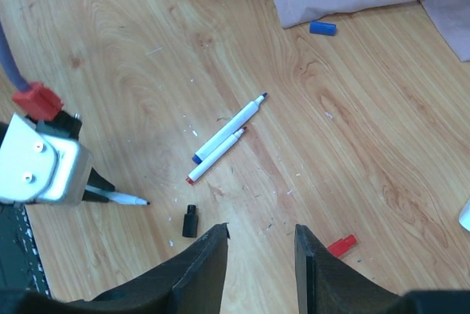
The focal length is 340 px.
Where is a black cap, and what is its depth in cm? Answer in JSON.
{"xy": [191, 221], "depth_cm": 35.0}
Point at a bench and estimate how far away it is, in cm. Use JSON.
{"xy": [386, 159], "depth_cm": 35.7}
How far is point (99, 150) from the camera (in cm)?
39.7
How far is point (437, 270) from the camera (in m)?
0.321
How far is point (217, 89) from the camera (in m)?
0.402
